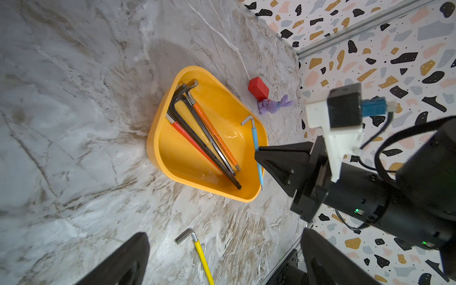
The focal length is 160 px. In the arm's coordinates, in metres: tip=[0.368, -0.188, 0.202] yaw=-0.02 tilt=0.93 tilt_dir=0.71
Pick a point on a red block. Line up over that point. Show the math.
Red block: pixel (258, 89)
Going straight down, the gripper lands at: (131, 196)
Offset right in the image ~ 0.272 m
Offset up in the image ~ 0.220 m
Image right, in the arm's axes = (cos(yaw), sin(yaw)) = (cos(-0.02), sin(-0.02)) = (1.000, -0.020)
Image up, in the arm's axes = (-sin(yaw), cos(yaw)) = (0.020, 1.000)
Move = offset right * image right + offset up * image up = 0.272 * (1.000, -0.020) + 0.220 * (0.020, 1.000) = (0.276, 0.215) m
New position = tip + move = (0.368, -0.188) + (0.276, 0.215) = (0.644, 0.027) m
Length of the move = sqrt(0.276**2 + 0.215**2) = 0.350 m
Lined up already (within 0.02 m)? 0.350 >= 0.02, so no
